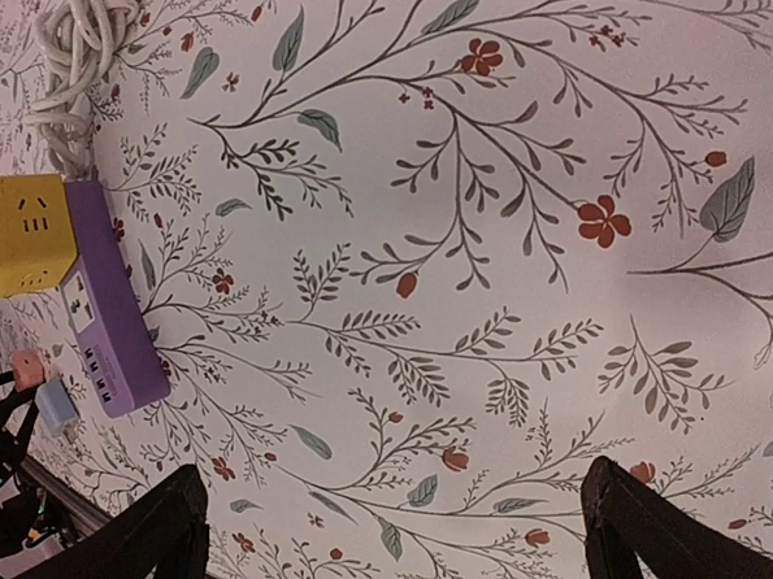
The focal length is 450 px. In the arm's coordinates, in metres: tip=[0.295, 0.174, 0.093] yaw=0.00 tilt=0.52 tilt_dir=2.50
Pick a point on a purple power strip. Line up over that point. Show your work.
Purple power strip: at (122, 365)
Spot straight below the gripper: (482, 371)
Error right in the picture ≈ -0.203 m
Error up in the picture ≈ -0.022 m
Picture right, in the arm's axes = (cos(yaw), sin(yaw)) = (cos(0.00), sin(0.00)) = (1.000, 0.000)
Picture up, in the arm's axes = (-sin(yaw), cos(yaw)) = (0.000, 1.000)
Move = error right × picture right + error up × picture up = -0.203 × (1.000, 0.000) + (-0.022) × (0.000, 1.000) = (-0.203, -0.022) m
Goal = tip + move = (0.295, 0.174) + (-0.203, -0.022) = (0.092, 0.152) m
Length of the move = √((-0.203)² + (-0.022)²) = 0.204 m
Lined up to begin with (within 0.02 m)? 0.204 ≥ 0.02, so no
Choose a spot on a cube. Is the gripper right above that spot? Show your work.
Cube: at (25, 248)
Spot straight below the gripper: (482, 371)
Error right in the picture ≈ -0.231 m
Error up in the picture ≈ 0.052 m
Picture right, in the arm's axes = (cos(yaw), sin(yaw)) = (cos(0.00), sin(0.00)) = (1.000, 0.000)
Picture up, in the arm's axes = (-sin(yaw), cos(yaw)) = (0.000, 1.000)
Move = error right × picture right + error up × picture up = -0.231 × (1.000, 0.000) + 0.052 × (0.000, 1.000) = (-0.231, 0.052) m
Goal = tip + move = (0.295, 0.174) + (-0.231, 0.052) = (0.064, 0.226) m
Length of the move = √((-0.231)² + 0.052²) = 0.237 m
Lined up (within 0.02 m)? 0.237 ≥ 0.02, so no
